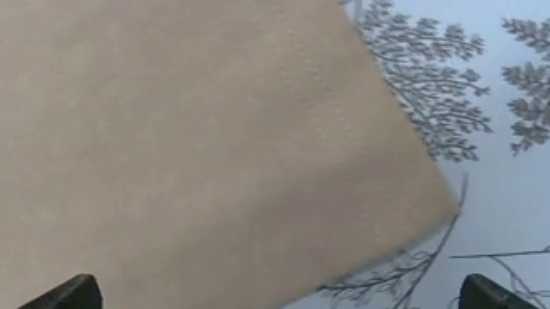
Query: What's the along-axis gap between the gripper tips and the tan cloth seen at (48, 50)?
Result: about 7.2 cm
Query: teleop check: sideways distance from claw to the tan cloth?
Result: left by 6.5 cm
